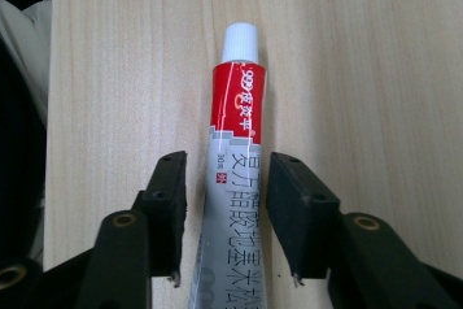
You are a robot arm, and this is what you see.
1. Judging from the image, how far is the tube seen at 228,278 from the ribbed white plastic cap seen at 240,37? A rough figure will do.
roughly 9 cm
